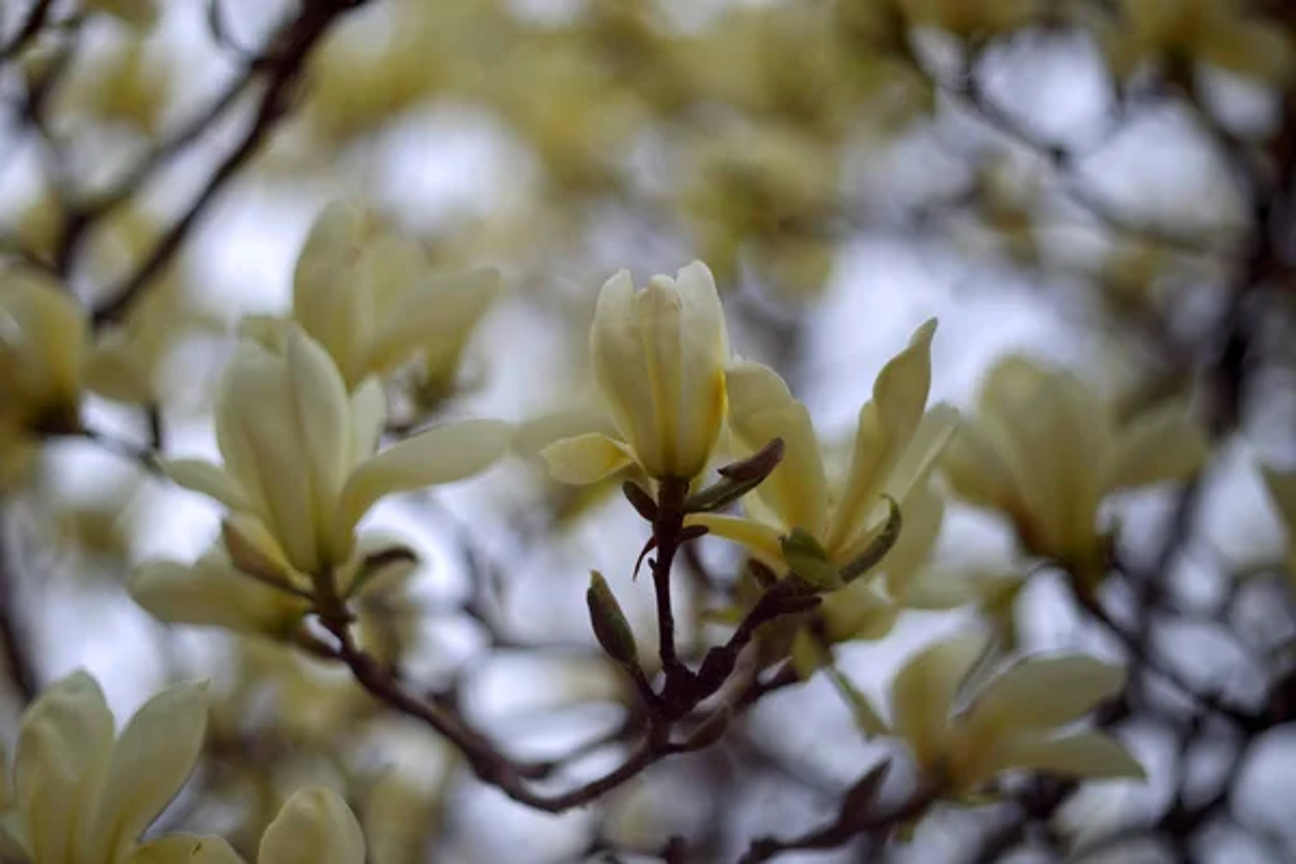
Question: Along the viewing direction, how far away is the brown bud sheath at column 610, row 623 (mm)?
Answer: 523 mm

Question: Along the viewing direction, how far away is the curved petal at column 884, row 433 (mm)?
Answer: 529 mm

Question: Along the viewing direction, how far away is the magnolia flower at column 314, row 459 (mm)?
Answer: 552 mm

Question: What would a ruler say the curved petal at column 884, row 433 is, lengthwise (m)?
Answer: 0.058 m

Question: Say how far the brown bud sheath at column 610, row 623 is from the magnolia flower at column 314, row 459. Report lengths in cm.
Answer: 8.7 cm

